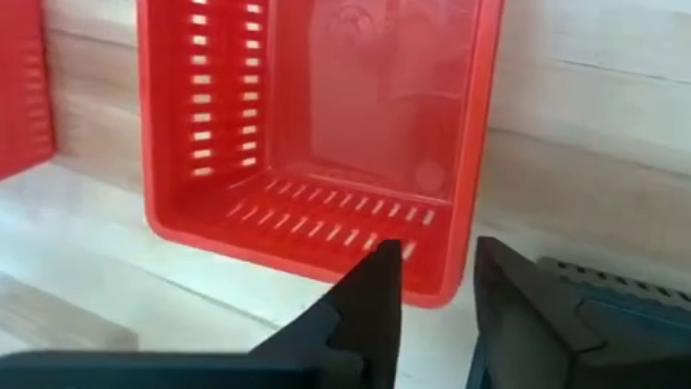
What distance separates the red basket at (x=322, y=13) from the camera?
Roughly 8.1 inches
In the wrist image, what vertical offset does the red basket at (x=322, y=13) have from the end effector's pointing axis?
2.0 inches up
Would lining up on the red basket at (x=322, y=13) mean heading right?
No
